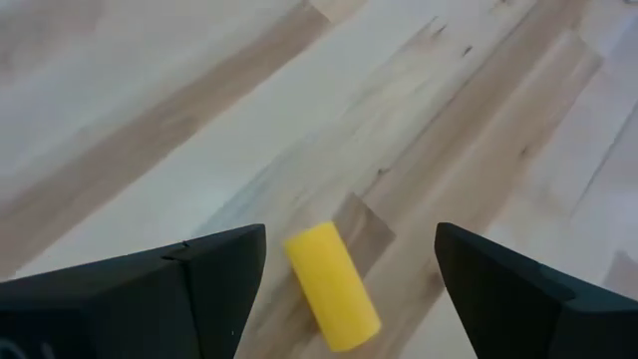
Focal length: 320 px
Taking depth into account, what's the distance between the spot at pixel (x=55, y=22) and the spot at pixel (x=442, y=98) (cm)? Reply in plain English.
Estimated: 26.4 cm.
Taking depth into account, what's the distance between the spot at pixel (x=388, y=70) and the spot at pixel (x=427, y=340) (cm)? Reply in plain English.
Estimated: 18.8 cm.
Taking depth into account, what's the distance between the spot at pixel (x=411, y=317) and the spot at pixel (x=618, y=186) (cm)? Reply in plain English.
Estimated: 20.6 cm.
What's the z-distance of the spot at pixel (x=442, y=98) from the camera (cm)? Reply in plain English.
Depth: 24.5 cm.
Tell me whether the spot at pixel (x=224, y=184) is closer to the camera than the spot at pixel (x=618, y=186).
Yes
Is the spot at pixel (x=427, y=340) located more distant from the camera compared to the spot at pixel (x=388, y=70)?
No
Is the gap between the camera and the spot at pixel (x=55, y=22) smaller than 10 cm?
No
